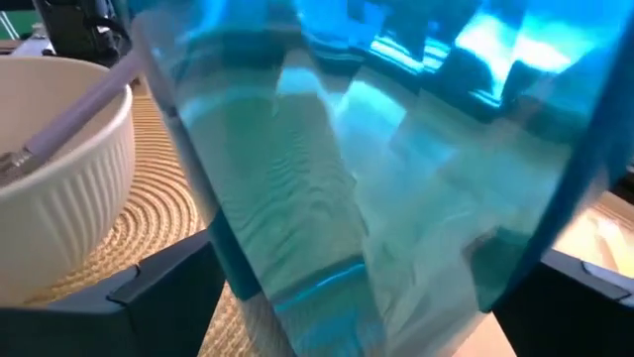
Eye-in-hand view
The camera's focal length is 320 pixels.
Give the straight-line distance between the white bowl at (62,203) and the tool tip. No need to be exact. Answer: about 0.10 m
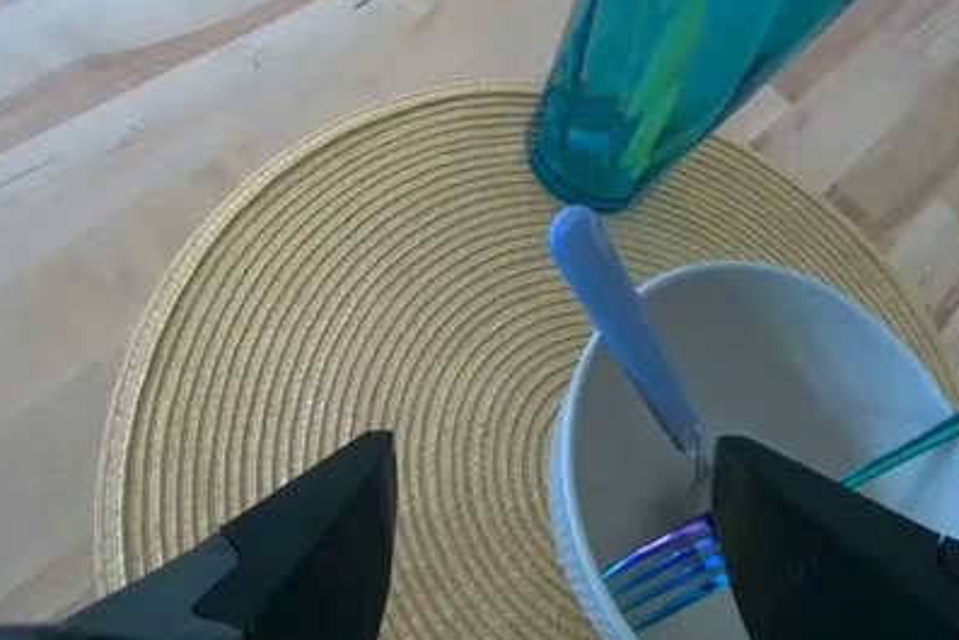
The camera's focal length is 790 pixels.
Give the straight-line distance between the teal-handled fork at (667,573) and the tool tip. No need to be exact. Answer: about 0.21 m
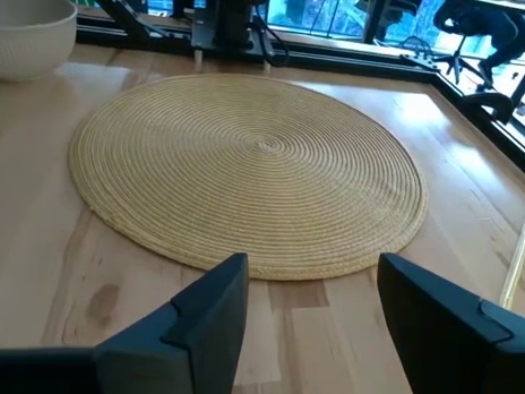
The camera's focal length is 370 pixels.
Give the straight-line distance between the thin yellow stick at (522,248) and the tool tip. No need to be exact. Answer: about 0.32 m
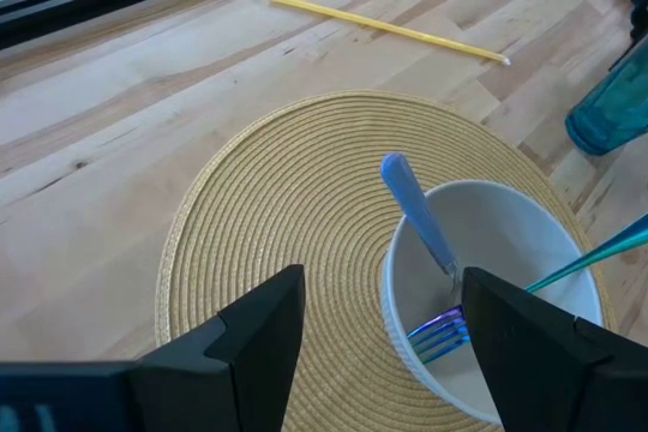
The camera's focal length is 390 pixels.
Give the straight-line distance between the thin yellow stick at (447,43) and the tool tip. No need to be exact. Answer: about 0.45 m
